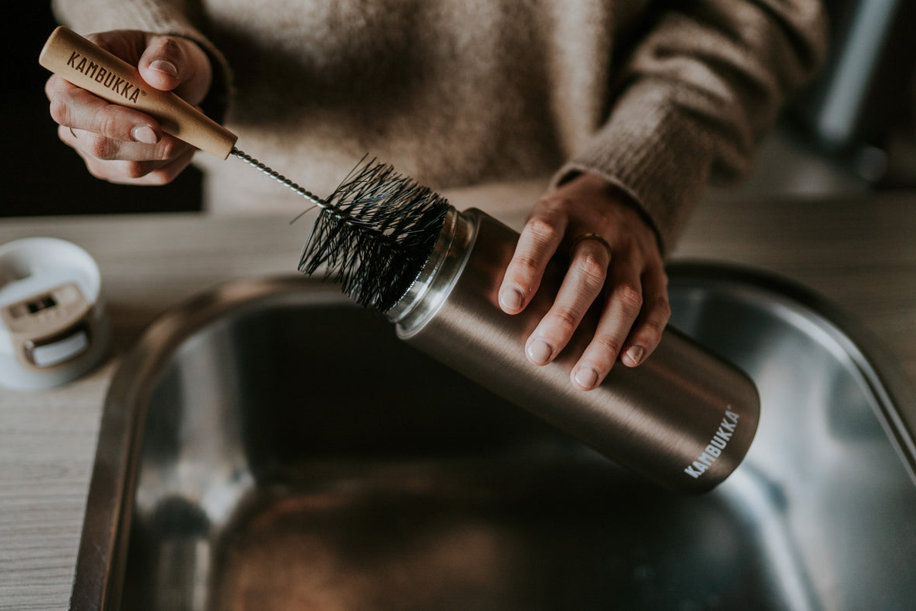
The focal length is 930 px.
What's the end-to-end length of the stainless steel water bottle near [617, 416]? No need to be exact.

18 cm

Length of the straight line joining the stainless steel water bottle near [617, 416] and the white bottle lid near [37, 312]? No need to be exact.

34 cm

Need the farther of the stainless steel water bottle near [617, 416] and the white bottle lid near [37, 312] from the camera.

the white bottle lid

